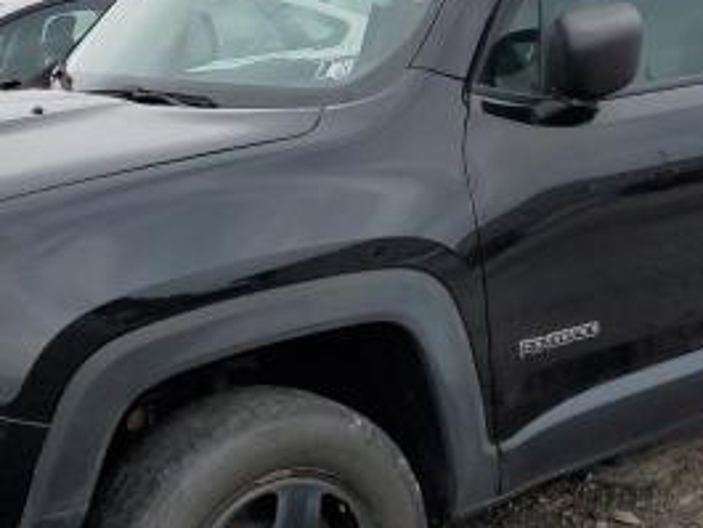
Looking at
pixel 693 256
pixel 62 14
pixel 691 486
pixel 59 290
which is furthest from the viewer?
pixel 62 14

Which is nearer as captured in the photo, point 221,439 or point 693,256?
point 221,439

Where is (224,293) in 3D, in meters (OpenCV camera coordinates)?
(-0.24, 0.05, 2.61)

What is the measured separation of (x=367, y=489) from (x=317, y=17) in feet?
3.90

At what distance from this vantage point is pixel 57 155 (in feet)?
9.08

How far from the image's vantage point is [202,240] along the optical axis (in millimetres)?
2605

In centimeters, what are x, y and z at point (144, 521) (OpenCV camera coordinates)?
(-38, 47, 256)

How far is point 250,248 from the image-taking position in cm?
265

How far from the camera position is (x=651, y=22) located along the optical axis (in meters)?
3.43

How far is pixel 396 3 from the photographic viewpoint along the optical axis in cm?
318

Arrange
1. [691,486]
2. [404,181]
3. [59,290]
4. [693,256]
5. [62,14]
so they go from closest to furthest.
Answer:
1. [59,290]
2. [404,181]
3. [693,256]
4. [691,486]
5. [62,14]

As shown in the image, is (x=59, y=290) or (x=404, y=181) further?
(x=404, y=181)

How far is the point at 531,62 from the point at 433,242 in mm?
553

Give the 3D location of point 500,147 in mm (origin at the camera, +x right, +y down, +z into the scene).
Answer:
(326, -256, 3051)

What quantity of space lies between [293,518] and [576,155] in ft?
3.44

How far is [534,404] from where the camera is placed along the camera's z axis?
313 centimetres

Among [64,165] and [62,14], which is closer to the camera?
[64,165]

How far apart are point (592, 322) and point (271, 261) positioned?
0.90m

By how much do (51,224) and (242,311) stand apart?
392 mm

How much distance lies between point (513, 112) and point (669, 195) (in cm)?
50

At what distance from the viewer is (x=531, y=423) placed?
3136mm

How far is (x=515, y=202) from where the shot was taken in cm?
304

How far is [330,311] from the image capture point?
2733 millimetres
